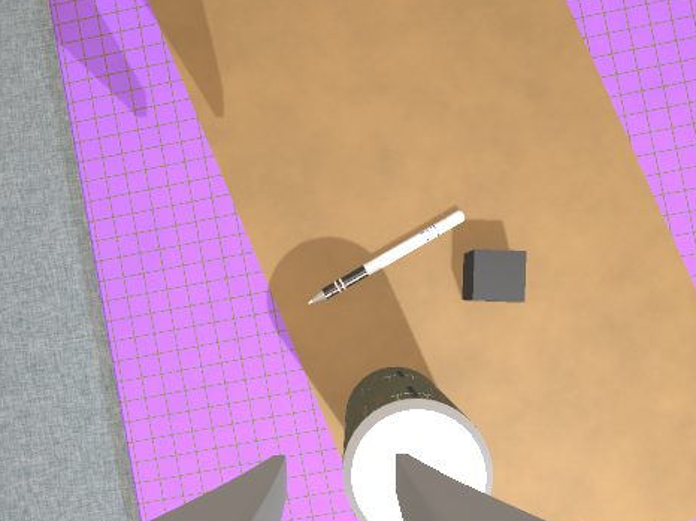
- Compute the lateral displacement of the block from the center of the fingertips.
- 0.094 metres right
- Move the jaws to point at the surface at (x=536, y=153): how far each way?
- 0.131 metres right, 0.146 metres up
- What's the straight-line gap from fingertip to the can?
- 0.087 metres
